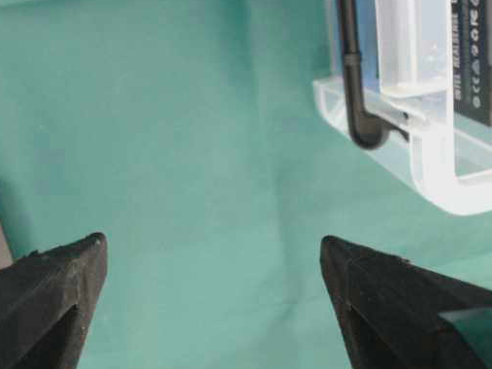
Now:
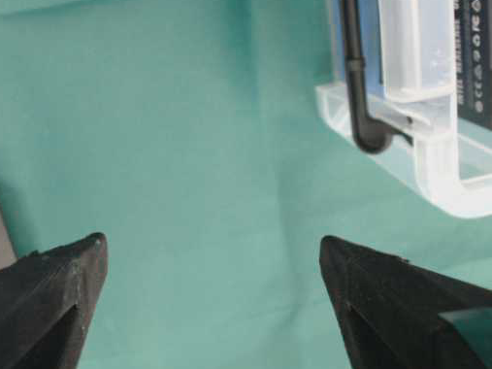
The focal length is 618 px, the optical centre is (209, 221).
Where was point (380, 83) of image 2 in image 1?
[377, 77]
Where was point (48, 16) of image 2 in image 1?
[42, 9]
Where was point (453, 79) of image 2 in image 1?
[450, 74]
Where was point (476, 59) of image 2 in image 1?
[474, 54]
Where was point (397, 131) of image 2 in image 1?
[393, 127]
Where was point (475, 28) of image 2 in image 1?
[474, 22]
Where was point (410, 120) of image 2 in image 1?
[406, 116]
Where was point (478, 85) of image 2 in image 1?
[476, 81]
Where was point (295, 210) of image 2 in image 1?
[292, 206]
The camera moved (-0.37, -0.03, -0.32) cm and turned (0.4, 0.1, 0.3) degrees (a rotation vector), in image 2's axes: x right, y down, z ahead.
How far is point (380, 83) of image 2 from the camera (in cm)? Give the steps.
Match in image 1: (377, 77)
Lens distortion: small
Without the rotation = (377, 77) rotated by (-0.4, -0.1, -0.3) degrees = (375, 81)
Parallax in x = 375 - 380 = -5 px, too small to triangulate
Depth by eye ~ 32.5 cm
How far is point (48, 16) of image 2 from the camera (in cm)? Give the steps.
Match in image 1: (42, 9)
Lens distortion: small
Without the rotation = (42, 9) rotated by (-0.4, -0.1, -0.3) degrees = (40, 15)
Parallax in x = 40 - 48 = -8 px, too small to triangulate
Depth by eye ~ 37.9 cm
